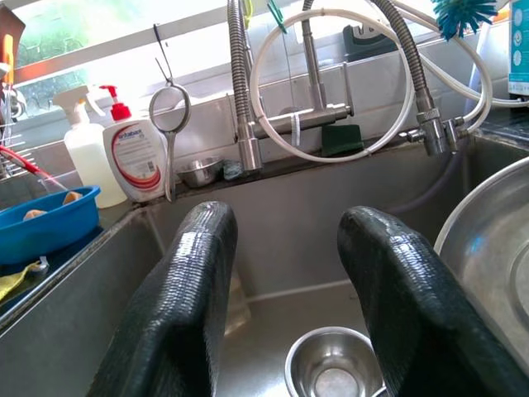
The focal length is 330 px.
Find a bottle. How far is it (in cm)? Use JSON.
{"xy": [83, 140], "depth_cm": 52.6}
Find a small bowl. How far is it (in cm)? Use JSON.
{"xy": [201, 173], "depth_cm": 51.8}
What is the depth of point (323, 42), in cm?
56.2
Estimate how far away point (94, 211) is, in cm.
44.7
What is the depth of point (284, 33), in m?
0.467
